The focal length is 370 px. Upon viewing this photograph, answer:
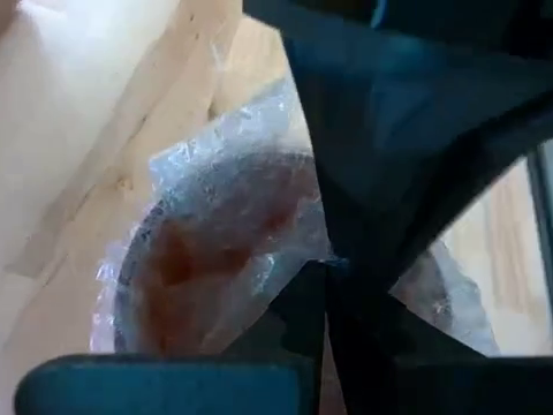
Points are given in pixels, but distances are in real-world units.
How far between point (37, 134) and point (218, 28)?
17.1 cm

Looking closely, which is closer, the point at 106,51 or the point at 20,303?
the point at 20,303

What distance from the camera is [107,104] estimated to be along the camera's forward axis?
10.31 inches

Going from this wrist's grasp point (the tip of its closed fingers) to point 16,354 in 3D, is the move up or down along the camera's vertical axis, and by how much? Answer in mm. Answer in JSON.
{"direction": "down", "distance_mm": 51}

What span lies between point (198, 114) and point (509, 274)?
0.847 ft

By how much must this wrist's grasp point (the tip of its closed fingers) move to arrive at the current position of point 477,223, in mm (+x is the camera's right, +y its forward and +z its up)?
(142, 173, 8)

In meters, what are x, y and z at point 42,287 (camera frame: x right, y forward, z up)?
(-0.124, 0.200, -0.042)

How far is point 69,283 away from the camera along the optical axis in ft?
0.671

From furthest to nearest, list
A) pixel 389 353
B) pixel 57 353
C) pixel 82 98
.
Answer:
pixel 82 98 → pixel 57 353 → pixel 389 353

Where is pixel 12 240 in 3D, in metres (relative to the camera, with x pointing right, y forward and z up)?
(-0.144, 0.207, -0.018)

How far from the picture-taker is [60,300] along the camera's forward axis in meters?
0.199

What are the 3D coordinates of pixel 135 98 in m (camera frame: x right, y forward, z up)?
(-0.100, 0.270, 0.078)

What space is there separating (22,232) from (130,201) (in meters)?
0.059

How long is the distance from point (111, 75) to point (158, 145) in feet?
0.226

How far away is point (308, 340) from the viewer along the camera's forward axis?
0.201 ft

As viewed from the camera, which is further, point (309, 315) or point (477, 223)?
point (477, 223)

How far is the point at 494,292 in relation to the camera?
0.848 ft

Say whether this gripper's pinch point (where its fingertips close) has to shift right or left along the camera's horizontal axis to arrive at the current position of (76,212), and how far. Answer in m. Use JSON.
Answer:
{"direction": "left", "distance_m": 0.132}

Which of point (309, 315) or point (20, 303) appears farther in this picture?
point (20, 303)

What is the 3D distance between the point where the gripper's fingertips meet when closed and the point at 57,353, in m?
0.156

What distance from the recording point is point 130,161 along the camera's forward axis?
24.6 cm

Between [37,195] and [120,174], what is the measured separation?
1.84 inches

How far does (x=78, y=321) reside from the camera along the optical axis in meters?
0.197

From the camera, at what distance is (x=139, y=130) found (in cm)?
25.8

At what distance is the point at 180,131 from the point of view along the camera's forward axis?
0.873ft

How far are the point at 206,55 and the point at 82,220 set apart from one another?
16.6cm

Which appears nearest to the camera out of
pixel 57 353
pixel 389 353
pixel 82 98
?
pixel 389 353
